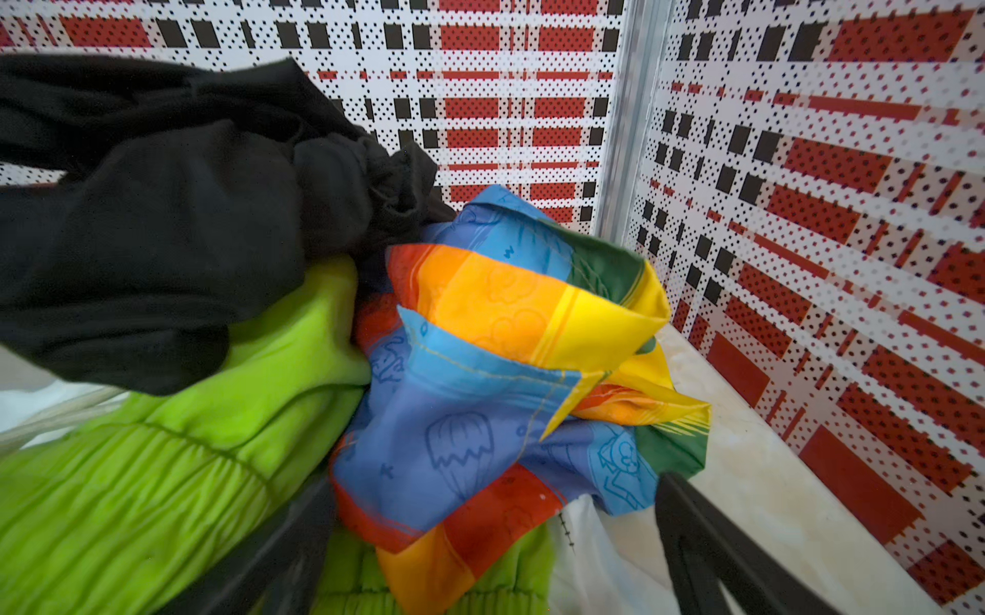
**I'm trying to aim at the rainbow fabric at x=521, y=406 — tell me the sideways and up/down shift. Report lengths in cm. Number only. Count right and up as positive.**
+0.9, +1.1

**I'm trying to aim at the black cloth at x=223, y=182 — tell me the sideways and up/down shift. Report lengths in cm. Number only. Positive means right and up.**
-7.7, +7.1

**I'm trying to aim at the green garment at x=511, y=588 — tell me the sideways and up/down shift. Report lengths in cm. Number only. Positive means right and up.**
+0.6, -6.3

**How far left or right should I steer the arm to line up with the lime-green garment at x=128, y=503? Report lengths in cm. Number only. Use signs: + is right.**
-8.6

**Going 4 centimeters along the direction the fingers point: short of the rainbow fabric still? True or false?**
false

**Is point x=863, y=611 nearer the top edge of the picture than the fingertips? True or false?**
false

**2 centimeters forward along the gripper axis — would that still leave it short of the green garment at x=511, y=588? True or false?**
false

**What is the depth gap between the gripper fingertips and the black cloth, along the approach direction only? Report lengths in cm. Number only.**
4.1

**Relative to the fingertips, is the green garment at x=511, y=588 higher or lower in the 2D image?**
lower

